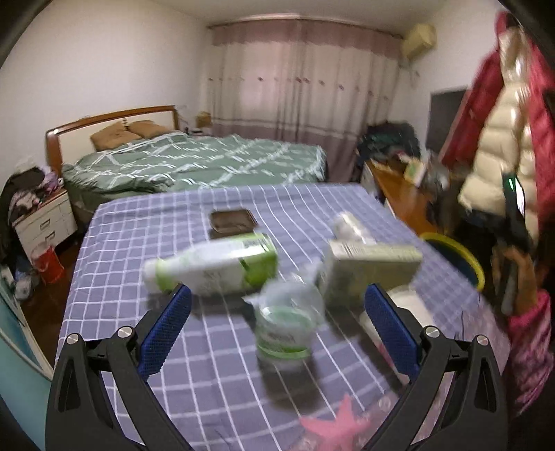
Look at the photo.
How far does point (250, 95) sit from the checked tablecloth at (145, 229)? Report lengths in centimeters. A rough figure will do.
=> roughly 317 centimeters
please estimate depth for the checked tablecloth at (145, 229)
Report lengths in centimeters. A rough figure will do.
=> 32 centimeters, roughly.
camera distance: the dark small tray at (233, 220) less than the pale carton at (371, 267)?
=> No.
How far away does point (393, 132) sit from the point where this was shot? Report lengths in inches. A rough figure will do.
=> I'd say 83 inches.
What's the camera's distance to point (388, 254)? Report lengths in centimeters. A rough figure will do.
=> Approximately 21 centimeters.
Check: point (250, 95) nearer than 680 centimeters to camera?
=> Yes.
